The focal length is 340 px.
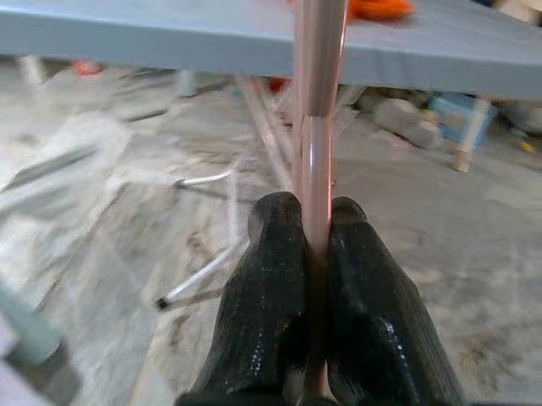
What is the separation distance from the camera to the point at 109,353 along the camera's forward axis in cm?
82.6

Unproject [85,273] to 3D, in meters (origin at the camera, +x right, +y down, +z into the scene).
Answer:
(-0.521, 0.208, 0.976)

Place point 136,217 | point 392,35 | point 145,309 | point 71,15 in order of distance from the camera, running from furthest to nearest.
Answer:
point 136,217 → point 145,309 → point 392,35 → point 71,15

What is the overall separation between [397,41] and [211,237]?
2.817 ft

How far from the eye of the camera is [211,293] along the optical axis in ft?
3.195

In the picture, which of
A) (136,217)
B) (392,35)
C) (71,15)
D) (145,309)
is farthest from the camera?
(136,217)

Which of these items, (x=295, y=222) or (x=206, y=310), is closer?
(x=295, y=222)

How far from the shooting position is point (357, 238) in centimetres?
6.9

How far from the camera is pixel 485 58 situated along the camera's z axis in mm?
411

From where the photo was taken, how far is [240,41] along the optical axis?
14.56 inches

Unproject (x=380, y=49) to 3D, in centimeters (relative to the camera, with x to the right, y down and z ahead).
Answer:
(12.3, -16.8, 38.7)

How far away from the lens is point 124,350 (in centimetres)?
83.4

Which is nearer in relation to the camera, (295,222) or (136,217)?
(295,222)

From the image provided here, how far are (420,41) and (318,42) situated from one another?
41.7 cm

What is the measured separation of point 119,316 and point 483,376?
0.940m

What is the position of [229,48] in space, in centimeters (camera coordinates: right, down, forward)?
(-4.5, -16.3, 37.3)

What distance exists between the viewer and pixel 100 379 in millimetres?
785

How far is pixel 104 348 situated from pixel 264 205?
36.32 inches

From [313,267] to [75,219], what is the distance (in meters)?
1.228

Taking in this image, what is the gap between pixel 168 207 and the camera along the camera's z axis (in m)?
1.206

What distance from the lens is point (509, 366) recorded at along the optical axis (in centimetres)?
90.6

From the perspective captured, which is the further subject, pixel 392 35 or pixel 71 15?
pixel 392 35

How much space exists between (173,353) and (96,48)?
0.720m
